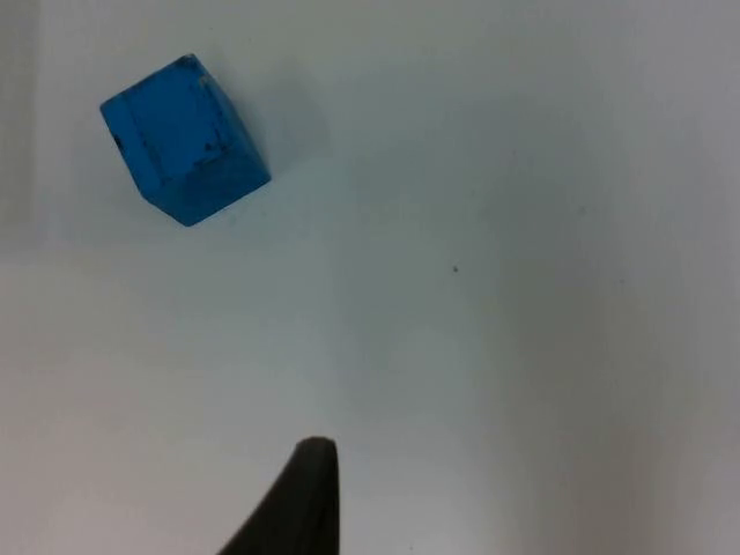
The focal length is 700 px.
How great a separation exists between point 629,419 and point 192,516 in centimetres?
20.0

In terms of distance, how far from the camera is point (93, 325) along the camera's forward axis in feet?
1.15

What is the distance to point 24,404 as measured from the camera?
349mm

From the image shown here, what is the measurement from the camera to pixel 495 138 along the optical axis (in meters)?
0.34

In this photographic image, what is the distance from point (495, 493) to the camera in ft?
1.01

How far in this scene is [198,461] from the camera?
0.33 m

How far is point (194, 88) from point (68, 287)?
124 millimetres

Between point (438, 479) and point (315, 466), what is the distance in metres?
0.22

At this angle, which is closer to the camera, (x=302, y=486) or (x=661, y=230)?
(x=302, y=486)

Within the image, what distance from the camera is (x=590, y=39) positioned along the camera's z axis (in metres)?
0.34

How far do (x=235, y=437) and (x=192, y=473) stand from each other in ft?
0.08

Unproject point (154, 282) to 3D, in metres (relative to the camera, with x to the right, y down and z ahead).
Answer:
(-0.106, -0.007, 0.350)

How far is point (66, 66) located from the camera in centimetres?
37.9

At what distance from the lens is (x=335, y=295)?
334 mm

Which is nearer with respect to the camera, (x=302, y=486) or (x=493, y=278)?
(x=302, y=486)

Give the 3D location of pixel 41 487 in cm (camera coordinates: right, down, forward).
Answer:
(-15.6, 9.1, 34.0)

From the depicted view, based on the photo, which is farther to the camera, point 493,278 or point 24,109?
point 24,109

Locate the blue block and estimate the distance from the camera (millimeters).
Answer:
[185,140], 304 millimeters
